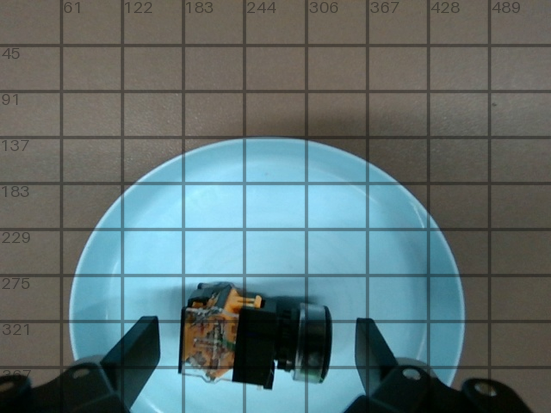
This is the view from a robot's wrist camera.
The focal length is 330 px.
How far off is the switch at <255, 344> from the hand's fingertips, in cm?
1.9 cm.
